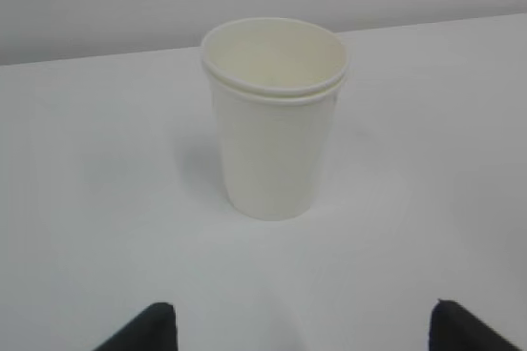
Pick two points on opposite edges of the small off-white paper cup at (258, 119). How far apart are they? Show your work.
Physical size ≈ 5.7 cm
Endpoints: (217, 128), (335, 105)
Size in the image = sqrt((335 - 217)^2 + (128 - 105)^2) = 120 px
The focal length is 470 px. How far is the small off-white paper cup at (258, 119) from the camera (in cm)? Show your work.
Distance from the camera = focal length * physical size / size in the image = 470 * 5.7 / 120 = 22.3 cm
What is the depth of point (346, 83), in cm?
37.7
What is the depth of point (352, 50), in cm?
42.1
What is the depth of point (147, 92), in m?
0.346
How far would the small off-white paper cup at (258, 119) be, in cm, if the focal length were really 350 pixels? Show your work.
Distance from the camera = focal length * physical size / size in the image = 350 * 5.7 / 120 = 16.6 cm
